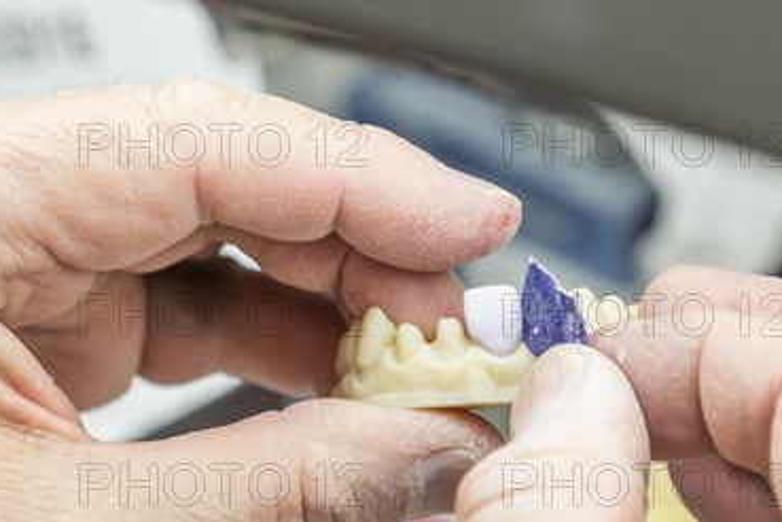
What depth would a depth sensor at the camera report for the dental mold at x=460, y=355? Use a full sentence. The distance between the camera and the dental mold at x=460, y=355 comes out to 367 mm.
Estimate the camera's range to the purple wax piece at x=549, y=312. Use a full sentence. The distance between the camera and the purple wax piece at x=549, y=312 comes out to 357 mm.
